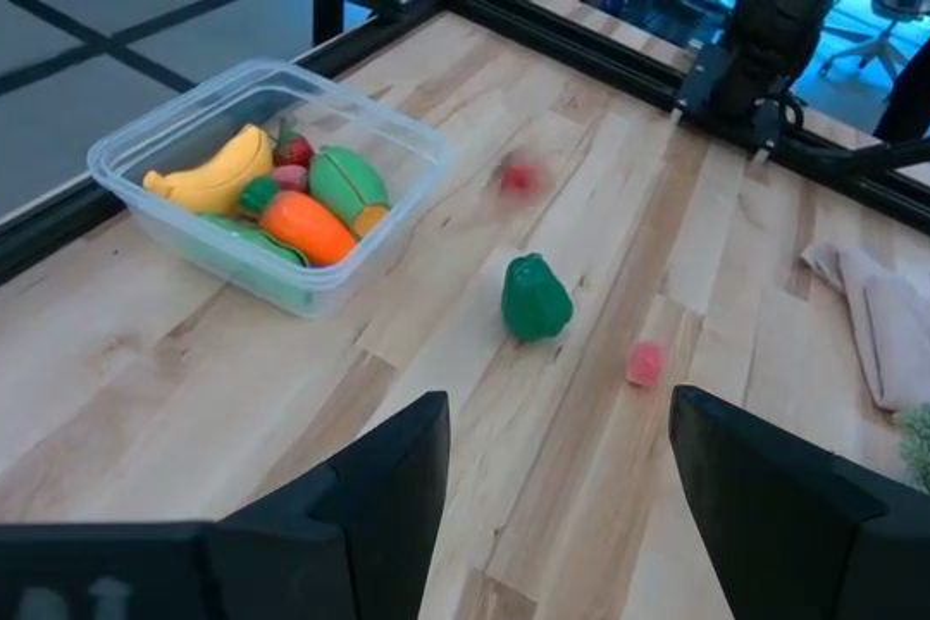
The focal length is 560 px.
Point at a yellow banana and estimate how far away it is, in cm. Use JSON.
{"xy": [204, 188], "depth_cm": 36.4}
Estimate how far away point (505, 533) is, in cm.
31.1
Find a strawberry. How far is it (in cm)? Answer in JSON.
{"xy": [291, 154], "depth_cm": 41.7}
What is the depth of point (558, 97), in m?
0.62
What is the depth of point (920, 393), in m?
0.44
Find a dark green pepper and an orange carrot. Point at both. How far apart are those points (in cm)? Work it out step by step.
Dark green pepper: at (538, 307), depth ≈ 36.8 cm
Orange carrot: at (300, 223), depth ≈ 36.5 cm
Gap across the image ≈ 16.5 cm
Depth gap = 36.8 - 36.5 = 0.3 cm
Straight-line distance = √(gap across the image² + depth gap²) = √(16.5² + 0.3²) = 16.5 cm
